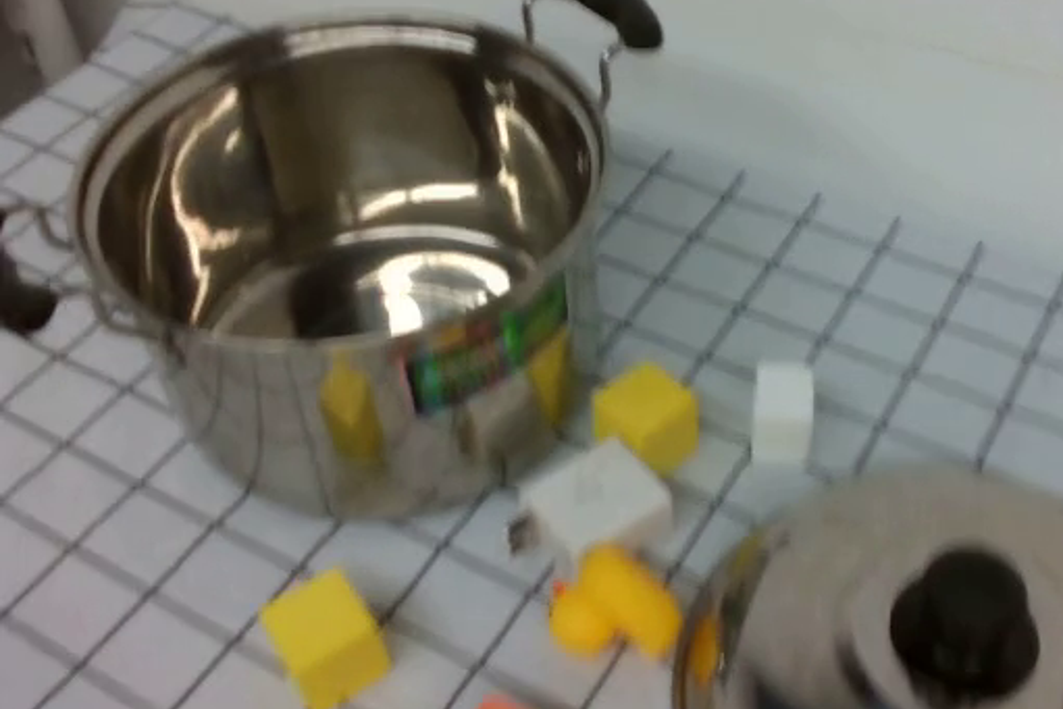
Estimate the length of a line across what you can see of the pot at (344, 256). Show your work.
Actual size ≈ 25.0 cm
Opposite edges: (339, 18), (449, 502)
Size in pixels = √((449 − 339)² + (502 − 18)²) = 496 px
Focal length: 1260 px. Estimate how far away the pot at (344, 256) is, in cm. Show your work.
Depth = focal length × actual size / size in pixels = 1260 × 25.0 / 496 = 63.5 cm
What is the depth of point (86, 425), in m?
0.612
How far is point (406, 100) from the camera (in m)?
0.646
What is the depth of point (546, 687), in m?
0.518
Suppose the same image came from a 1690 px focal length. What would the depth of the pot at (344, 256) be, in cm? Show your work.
Depth = focal length × actual size / size in pixels = 1690 × 25.0 / 496 = 85.2 cm
